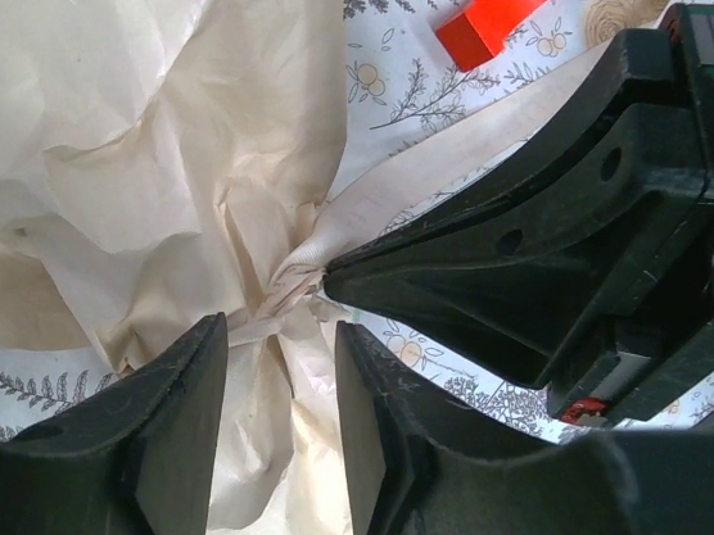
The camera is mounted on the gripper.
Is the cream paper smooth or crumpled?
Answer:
Crumpled and bunched together
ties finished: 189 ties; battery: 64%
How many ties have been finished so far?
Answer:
189 ties
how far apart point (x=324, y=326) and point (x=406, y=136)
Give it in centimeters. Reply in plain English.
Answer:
It's about 11.7 centimetres.
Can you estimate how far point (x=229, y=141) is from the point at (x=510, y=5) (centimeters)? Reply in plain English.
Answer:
roughly 17.4 centimetres
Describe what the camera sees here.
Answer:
A large piece of crumpled cream paper lies on a patterned surface, gathered in the middle by a pale ribbon or strap. A black gripper-like device reaches in from the right with its tip at the gathered spot, and two dark fingers show at the bottom edge. A bright red object sits near the top.
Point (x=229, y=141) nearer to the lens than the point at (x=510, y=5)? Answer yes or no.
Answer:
yes
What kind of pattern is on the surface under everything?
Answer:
It has a botanical print of dark leafy sprigs and round, pale orange fruit or flowers on white.
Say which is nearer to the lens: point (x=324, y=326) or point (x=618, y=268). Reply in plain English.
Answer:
Point (x=618, y=268) is the nearer one.
